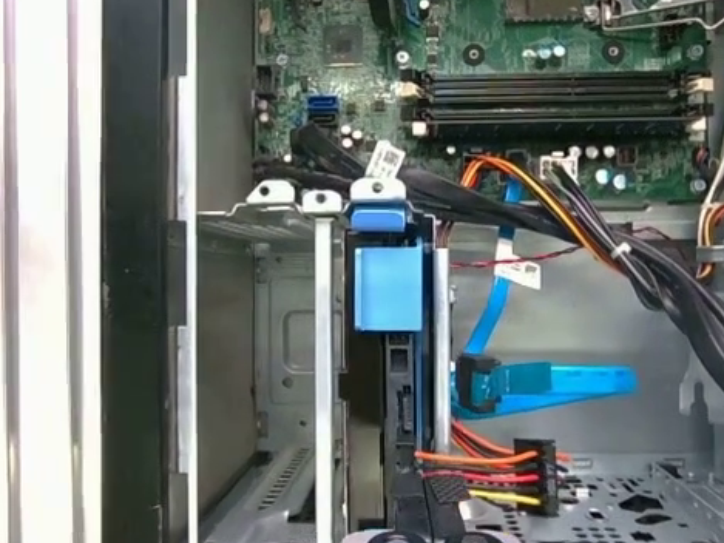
sensor-to-spot at pixel (x=349, y=360) distance:
20.0 centimetres
farther target (the spot at pixel (x=332, y=506), the spot at pixel (x=592, y=428)):
The spot at pixel (x=592, y=428)
range the spot at pixel (x=592, y=428) to the spot at pixel (x=275, y=209):
23.4 centimetres
the spot at pixel (x=275, y=209) range from camera:
21.2 centimetres
